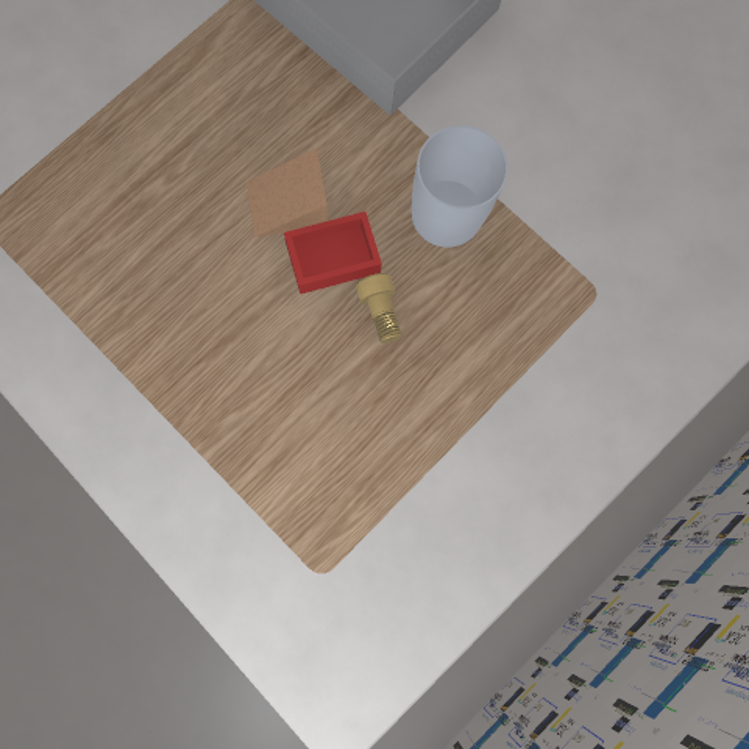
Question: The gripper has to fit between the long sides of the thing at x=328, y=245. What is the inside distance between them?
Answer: roughly 3.9cm

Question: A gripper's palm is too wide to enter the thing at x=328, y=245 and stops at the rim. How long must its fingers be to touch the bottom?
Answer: roughly 1.8cm

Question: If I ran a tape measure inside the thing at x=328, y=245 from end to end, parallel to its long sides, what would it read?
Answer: roughly 6.2cm

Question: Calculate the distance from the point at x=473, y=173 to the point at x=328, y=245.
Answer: roughly 14.0cm

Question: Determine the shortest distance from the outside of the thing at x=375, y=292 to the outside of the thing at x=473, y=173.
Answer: roughly 5.0cm

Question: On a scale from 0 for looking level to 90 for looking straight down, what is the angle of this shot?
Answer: roughly 77 deg

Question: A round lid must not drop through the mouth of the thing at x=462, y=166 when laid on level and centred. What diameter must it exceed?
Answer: roughly 6.8cm

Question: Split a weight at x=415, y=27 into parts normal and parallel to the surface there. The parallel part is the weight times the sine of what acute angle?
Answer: roughly 0 deg

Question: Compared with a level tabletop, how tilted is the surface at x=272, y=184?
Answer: roughly 35 deg

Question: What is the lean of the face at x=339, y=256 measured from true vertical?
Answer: roughly 90 deg

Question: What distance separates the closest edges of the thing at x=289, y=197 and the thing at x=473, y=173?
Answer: roughly 7.3cm

